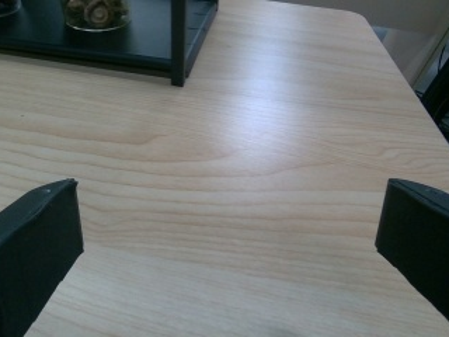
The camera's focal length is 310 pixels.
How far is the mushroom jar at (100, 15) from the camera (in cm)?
28.6
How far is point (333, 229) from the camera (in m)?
0.155
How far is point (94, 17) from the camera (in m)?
0.281
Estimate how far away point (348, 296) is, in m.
0.130
